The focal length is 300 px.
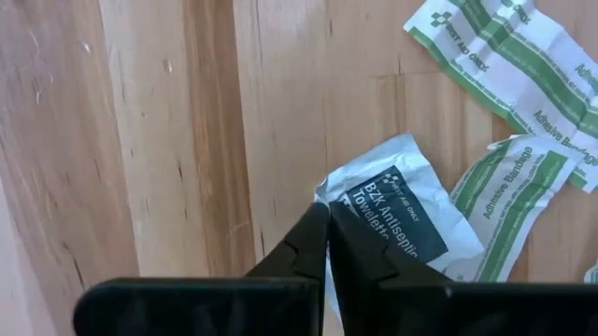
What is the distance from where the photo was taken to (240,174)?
8.3cm

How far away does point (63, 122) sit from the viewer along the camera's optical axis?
0.080 metres

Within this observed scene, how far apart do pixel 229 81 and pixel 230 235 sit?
4.3 centimetres

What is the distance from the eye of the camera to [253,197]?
0.280 ft

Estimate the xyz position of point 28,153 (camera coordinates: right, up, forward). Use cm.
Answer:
(-7.3, 0.5, 8.0)

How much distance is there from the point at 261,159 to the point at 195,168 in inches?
0.71

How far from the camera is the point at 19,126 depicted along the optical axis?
7.9cm

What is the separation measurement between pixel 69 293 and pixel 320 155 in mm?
87

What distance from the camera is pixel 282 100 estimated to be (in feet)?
0.256

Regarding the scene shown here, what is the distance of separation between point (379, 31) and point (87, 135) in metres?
0.081

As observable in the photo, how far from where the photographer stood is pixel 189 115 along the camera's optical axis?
8.0cm

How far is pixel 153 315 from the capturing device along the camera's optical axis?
0.035 meters

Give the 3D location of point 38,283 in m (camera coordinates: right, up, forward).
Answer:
(-0.079, -0.034, 0.090)

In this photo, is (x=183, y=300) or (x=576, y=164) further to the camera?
(x=576, y=164)

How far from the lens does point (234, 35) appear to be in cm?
7.4

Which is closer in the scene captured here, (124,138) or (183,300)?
(183,300)

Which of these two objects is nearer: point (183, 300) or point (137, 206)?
point (183, 300)
